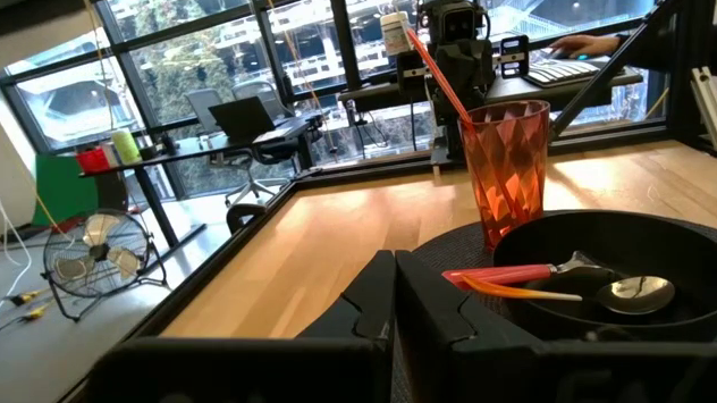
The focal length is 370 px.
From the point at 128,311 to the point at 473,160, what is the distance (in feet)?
8.095

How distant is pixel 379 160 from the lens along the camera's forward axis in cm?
84.2

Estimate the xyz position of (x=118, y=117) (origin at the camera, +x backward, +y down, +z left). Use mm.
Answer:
(-3660, -840, 2404)

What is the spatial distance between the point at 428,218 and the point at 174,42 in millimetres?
3662

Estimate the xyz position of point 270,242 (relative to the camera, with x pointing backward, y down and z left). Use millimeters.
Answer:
(-602, 67, 144)

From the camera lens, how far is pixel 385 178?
771mm

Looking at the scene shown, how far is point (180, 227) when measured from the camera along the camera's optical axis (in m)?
3.254

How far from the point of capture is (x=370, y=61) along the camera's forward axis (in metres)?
3.137

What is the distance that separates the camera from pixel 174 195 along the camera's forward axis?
372.0cm

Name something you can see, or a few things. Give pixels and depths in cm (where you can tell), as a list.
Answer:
- straw (449, 92)
- pink fork (505, 275)
- orange spoon (528, 294): 27.3 cm

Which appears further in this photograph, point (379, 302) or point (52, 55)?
point (52, 55)

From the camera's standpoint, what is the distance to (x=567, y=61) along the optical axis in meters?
1.079

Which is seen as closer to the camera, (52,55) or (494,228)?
(494,228)

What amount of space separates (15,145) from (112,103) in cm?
112.6

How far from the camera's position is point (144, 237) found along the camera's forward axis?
2542mm

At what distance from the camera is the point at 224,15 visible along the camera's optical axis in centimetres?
322.9

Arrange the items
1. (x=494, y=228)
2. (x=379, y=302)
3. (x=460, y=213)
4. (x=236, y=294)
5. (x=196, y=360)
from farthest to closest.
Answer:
(x=460, y=213), (x=236, y=294), (x=494, y=228), (x=379, y=302), (x=196, y=360)

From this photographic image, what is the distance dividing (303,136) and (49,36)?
9.794 ft
